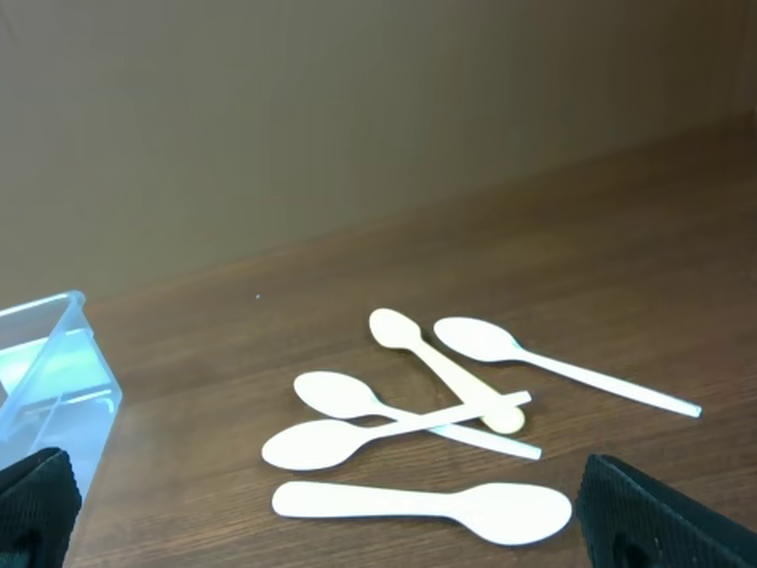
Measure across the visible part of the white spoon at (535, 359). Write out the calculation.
Physical span ≈ 17.8 cm
Edge pixels: (436, 326), (700, 414)
Span in the image = √((700 - 436)² + (414 - 326)²) = 278 px
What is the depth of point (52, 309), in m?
0.418
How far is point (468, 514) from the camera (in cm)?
26.9
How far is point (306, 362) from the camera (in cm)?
42.4
